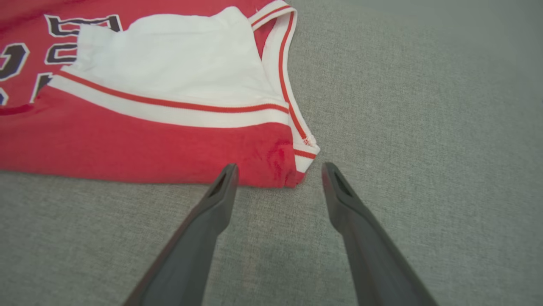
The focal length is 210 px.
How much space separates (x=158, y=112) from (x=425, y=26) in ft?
1.029

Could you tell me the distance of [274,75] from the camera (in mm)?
173

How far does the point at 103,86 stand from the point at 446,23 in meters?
0.381

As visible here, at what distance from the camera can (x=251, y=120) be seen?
0.131m

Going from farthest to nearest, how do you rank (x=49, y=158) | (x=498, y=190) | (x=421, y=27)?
(x=421, y=27), (x=498, y=190), (x=49, y=158)

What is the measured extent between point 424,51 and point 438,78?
40 millimetres

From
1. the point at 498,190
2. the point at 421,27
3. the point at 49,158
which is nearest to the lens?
the point at 49,158

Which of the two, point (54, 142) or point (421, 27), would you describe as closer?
point (54, 142)

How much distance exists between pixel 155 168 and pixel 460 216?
0.218m

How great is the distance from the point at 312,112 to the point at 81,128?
15.7 centimetres

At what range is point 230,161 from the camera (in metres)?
0.130

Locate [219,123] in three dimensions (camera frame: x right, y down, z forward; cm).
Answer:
(-3.2, -1.8, 13.2)

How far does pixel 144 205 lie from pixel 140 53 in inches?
4.54

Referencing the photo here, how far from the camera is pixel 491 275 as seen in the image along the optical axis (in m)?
0.139

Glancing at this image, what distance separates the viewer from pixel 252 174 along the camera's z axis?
0.432ft

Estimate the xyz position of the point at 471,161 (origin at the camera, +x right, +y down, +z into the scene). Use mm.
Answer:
(171, 8, 172)

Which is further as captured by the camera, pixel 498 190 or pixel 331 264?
pixel 498 190

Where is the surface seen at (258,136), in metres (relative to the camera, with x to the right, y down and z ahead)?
(-0.007, -0.010, 0.130)

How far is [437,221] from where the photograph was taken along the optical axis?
0.484 feet

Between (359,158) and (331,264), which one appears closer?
(331,264)

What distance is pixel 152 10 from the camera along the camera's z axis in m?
0.187

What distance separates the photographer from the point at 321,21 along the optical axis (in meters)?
0.219

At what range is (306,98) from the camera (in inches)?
6.74
